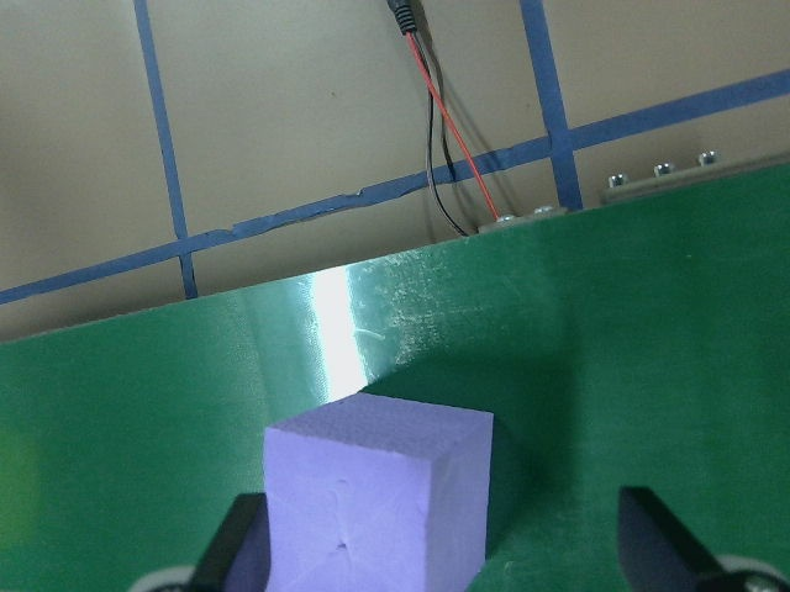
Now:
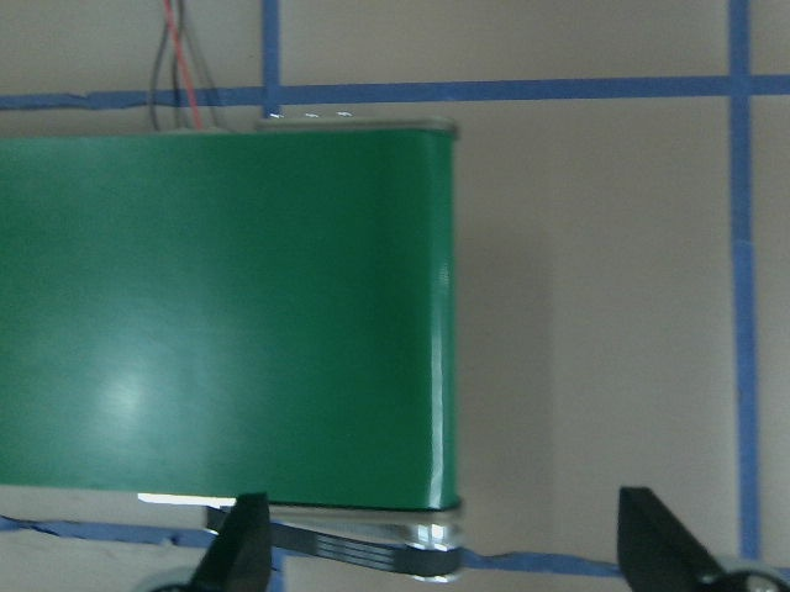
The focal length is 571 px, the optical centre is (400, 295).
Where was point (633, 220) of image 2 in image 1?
out of view
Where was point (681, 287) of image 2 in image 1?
out of view
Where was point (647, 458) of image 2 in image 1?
out of view
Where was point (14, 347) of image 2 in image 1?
hidden
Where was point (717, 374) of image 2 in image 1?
out of view
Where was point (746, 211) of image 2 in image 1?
out of view
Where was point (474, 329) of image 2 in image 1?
out of view
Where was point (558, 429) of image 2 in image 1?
out of view
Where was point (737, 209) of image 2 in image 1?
out of view
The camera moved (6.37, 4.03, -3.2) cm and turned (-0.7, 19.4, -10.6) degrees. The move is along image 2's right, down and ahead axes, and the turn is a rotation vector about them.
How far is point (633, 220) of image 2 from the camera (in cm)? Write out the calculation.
Same point in image 1: out of view, so can't triangulate
Depth ≈ 28.5 cm
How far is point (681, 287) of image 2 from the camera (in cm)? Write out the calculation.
Same point in image 1: out of view, so can't triangulate
Depth ≈ 28.3 cm
